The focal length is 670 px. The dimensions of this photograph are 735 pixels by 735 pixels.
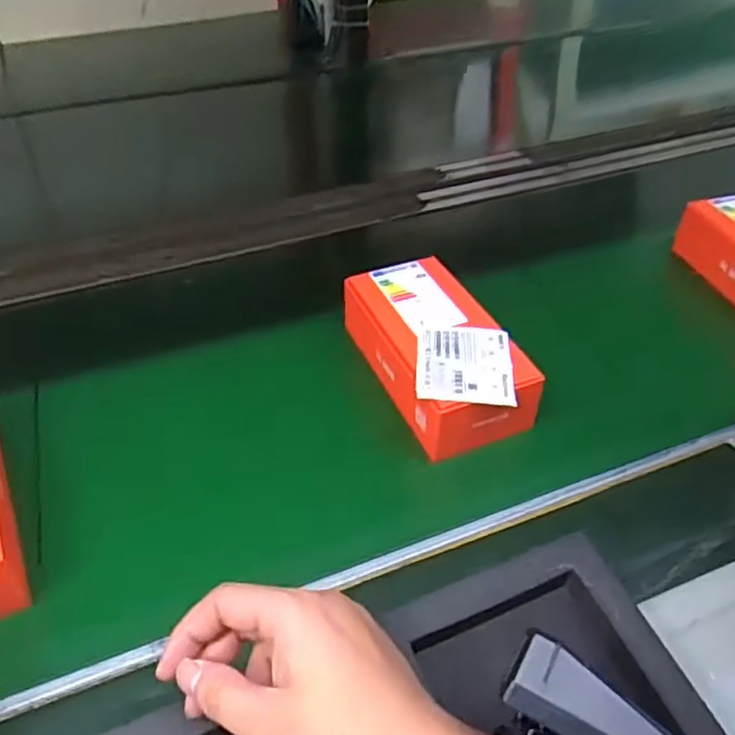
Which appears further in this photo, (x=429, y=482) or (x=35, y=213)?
(x=35, y=213)

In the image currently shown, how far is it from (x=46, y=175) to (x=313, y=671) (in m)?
1.426

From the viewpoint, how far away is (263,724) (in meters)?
0.275

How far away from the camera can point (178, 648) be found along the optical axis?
0.308 metres

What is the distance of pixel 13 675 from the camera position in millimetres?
428

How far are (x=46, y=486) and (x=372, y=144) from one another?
1.163 metres

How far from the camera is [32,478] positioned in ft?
1.699

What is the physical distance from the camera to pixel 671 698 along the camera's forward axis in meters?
0.333

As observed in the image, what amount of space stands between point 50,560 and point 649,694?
1.256 ft

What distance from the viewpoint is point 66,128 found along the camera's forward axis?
1.394 m

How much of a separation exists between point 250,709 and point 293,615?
4.1cm

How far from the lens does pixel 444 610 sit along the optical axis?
364 millimetres

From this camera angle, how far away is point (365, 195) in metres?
0.859

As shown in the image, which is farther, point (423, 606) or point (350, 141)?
point (350, 141)

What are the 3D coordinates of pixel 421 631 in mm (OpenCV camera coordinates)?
(28, 139, 353)

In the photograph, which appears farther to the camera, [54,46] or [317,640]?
[54,46]

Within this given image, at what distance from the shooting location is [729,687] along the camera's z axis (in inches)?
15.86

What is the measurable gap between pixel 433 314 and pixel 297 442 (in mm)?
158

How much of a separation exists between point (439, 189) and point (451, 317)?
1.138 feet

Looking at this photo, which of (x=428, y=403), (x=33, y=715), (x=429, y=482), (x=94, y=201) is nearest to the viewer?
(x=33, y=715)

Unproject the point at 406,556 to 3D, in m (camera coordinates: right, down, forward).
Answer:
(0.027, 0.130, 0.466)

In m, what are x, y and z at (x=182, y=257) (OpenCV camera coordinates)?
(-0.203, -0.120, 0.740)

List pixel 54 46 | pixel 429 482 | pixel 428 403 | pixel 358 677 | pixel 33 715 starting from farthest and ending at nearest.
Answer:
1. pixel 54 46
2. pixel 429 482
3. pixel 428 403
4. pixel 33 715
5. pixel 358 677
